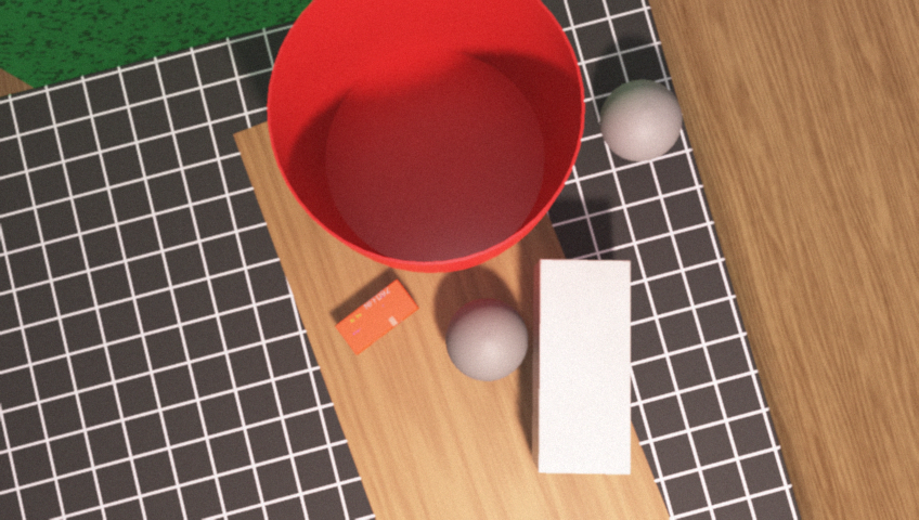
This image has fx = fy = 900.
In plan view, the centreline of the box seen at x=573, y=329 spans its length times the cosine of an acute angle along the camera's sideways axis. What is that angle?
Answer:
89 degrees
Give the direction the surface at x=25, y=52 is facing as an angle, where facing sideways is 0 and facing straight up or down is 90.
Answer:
0 degrees
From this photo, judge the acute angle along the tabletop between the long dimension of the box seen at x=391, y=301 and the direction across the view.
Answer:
37 degrees
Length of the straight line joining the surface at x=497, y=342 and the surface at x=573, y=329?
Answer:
5.9 cm
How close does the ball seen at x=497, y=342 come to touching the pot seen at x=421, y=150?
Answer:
2.7 cm
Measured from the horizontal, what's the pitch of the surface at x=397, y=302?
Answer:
0 degrees
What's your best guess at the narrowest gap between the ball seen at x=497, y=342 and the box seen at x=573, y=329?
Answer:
0.7 cm
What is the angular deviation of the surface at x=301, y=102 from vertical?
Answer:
3 degrees
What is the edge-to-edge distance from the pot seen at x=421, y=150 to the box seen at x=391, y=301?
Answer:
1.1 cm
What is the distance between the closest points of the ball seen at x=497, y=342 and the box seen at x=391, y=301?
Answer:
3.1 cm
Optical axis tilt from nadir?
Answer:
5 degrees
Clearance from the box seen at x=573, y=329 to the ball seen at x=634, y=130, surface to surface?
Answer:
8.7 cm
